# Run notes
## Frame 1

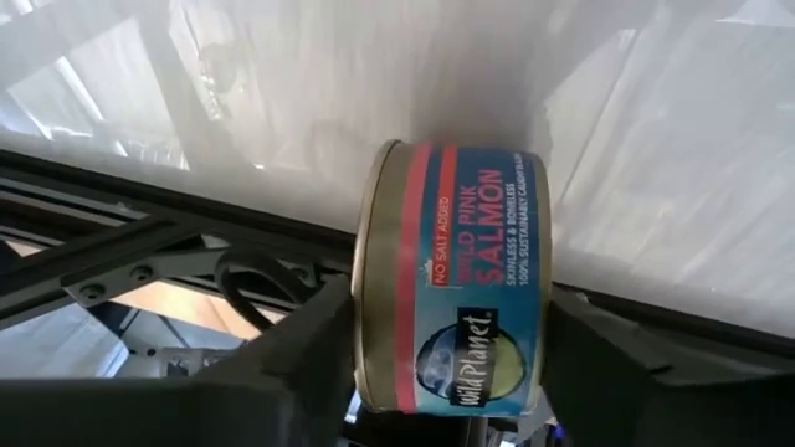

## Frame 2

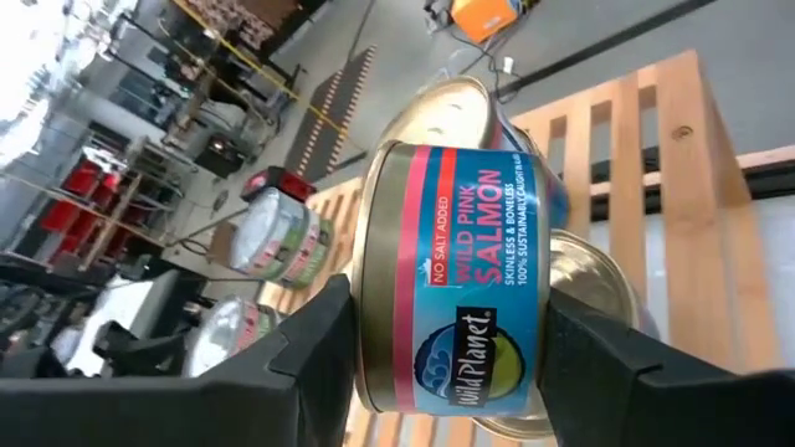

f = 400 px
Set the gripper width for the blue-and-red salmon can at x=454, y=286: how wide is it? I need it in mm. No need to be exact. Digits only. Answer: 42
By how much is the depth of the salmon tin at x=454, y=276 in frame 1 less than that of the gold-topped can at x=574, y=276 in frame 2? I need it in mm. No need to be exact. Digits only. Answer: 66
